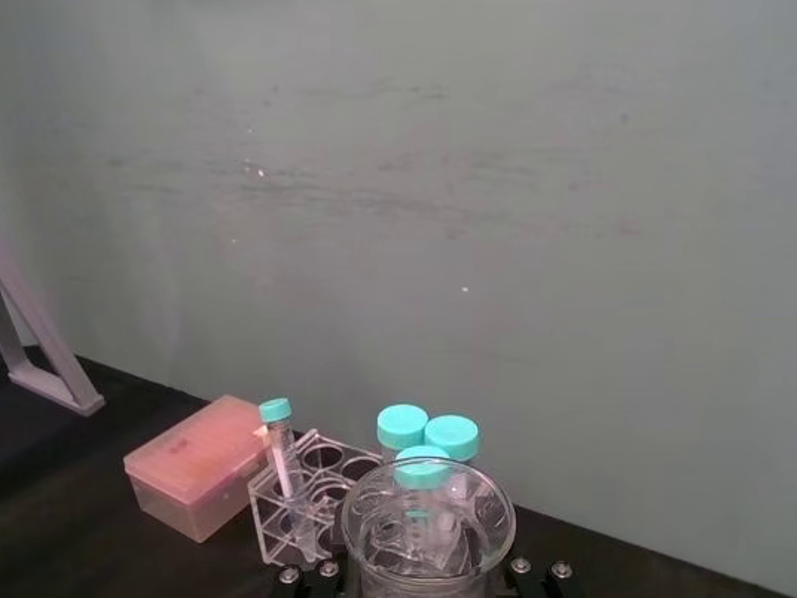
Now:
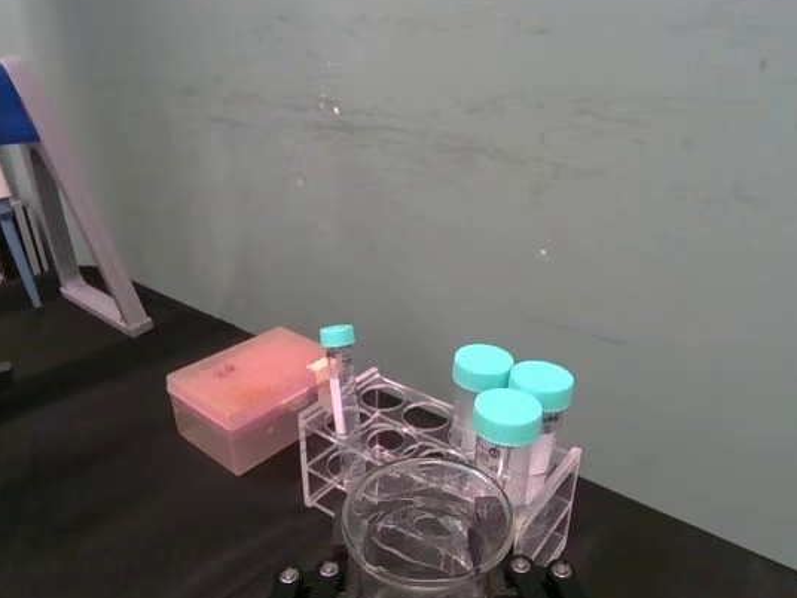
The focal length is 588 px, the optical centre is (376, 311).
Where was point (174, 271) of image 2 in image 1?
[120, 333]
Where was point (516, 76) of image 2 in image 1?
[421, 136]
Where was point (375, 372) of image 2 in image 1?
[315, 433]
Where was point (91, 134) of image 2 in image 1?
[22, 207]
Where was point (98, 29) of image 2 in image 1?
[20, 106]
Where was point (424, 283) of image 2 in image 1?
[362, 326]
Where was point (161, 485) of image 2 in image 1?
[128, 563]
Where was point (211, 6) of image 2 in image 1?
[131, 82]
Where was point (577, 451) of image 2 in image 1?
hidden
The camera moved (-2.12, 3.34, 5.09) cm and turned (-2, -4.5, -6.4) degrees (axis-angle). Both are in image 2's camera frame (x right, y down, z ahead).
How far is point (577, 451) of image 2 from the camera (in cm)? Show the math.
In image 1: hidden, so can't triangulate
Depth ~ 33.6 cm
